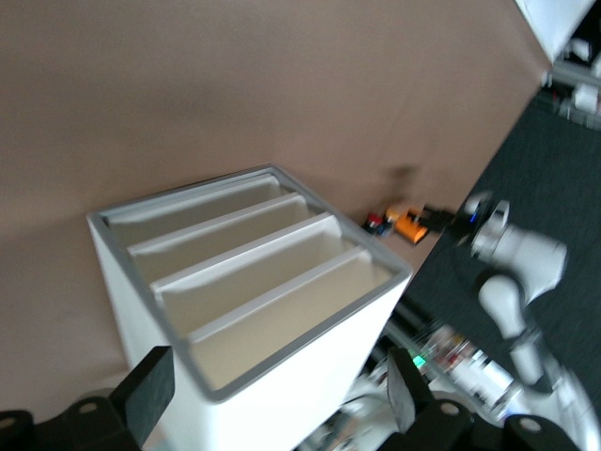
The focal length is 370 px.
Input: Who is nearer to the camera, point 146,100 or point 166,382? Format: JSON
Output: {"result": "point 166,382"}
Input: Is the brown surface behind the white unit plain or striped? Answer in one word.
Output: Plain
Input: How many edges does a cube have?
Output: A cube has 12 edges.
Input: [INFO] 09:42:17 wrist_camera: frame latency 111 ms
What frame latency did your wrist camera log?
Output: The logged frame latency was 111 ms.
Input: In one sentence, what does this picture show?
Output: It shows a white, grey-rimmed unit with open compartments on a brown surface, with a white robot arm and small colourful objects in the background.
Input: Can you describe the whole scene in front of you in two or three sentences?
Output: A white box-like unit with a grey rim and several open compartments stands on a brown surface, with dark gripper parts at the bottom edges of the view. Behind it, a white robot arm with a dark gripper reaches toward a few small colourful objects. A dark floor and some blurry clutter fill the right side.
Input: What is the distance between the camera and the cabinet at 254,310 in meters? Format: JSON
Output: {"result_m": 0.373}
